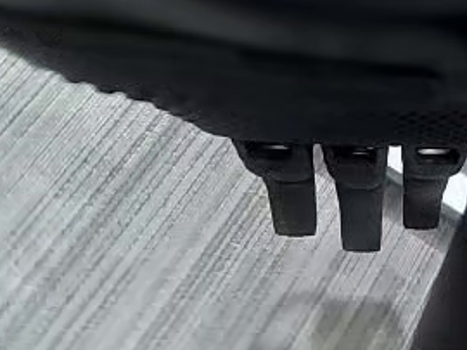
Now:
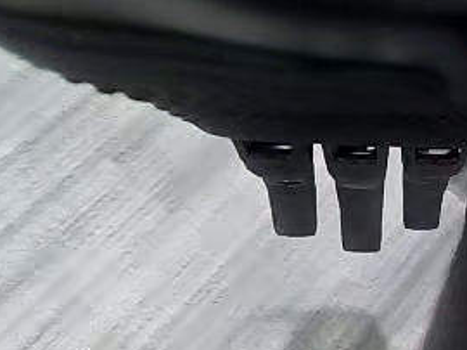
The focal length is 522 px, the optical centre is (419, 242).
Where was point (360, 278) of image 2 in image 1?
[90, 198]
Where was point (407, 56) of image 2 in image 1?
on the gripper
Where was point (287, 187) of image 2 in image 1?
on the gripper
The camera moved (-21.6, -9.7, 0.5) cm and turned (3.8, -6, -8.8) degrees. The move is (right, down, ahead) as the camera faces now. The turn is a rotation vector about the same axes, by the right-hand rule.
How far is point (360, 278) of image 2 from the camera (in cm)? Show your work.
In image 1: (90, 198)
Lens distortion: small
Without the rotation = (90, 198) rotated by (-3.8, 6, 8.8) degrees = (171, 191)
Shift in x = 171 - 360 = -189 px
Pixels from centre = 171 - 419 = -248 px
Depth = (focal length × move right - pixels from centre × move ahead) / shift = (522 × (-21.6) - (-248) × 0.5) / (-189) = (-11275.2 - (-124)) / (-189) = -11151.2 / (-189) = 59.0 cm
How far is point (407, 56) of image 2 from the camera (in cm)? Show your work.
In image 1: it moves with the camera, so can't triangulate
Depth by eye ≈ 5.7 cm
